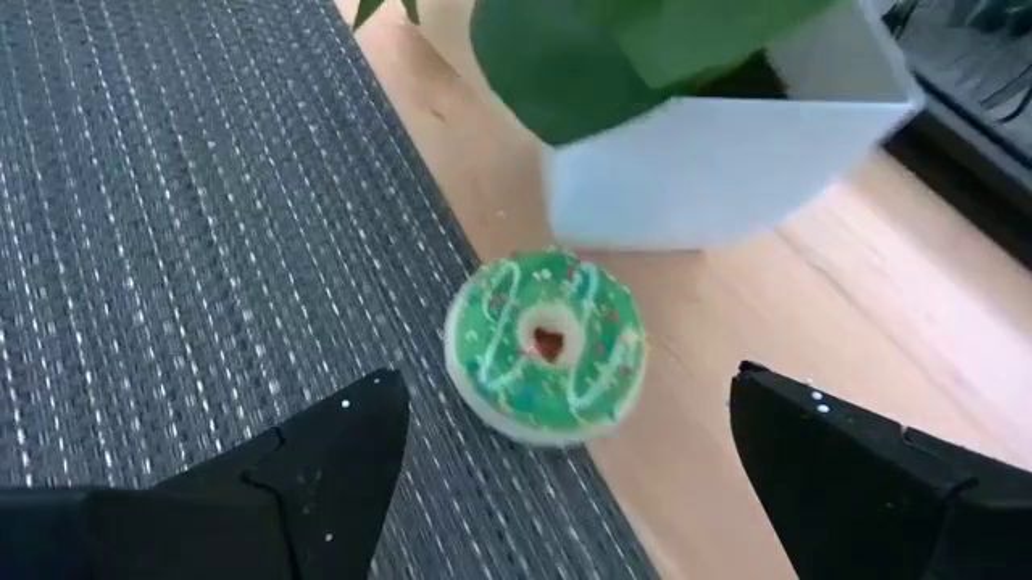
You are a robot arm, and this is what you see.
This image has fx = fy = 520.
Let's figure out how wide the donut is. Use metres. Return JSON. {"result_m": 0.048}
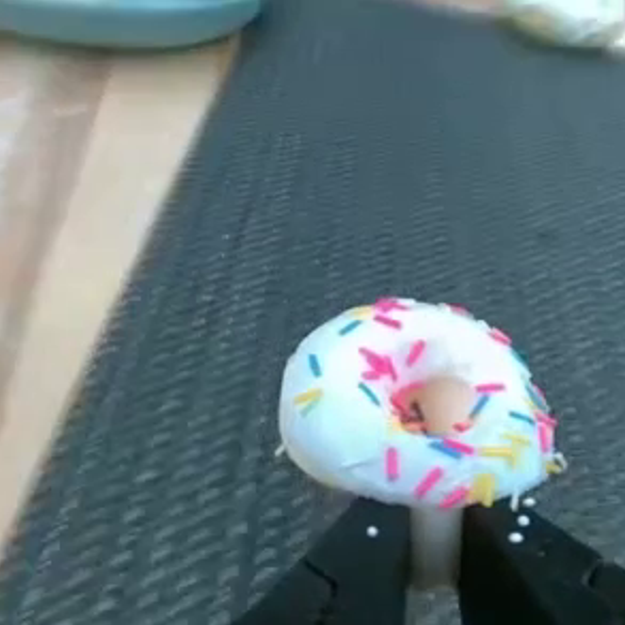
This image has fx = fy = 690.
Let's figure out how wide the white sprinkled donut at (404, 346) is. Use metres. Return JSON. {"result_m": 0.042}
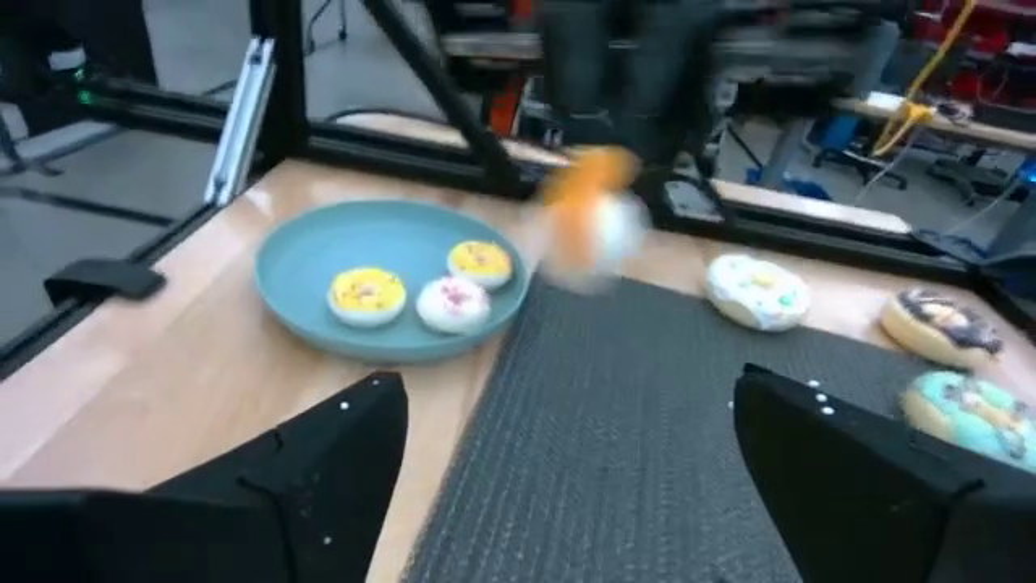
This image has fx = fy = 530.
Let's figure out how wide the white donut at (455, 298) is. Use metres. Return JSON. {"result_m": 0.047}
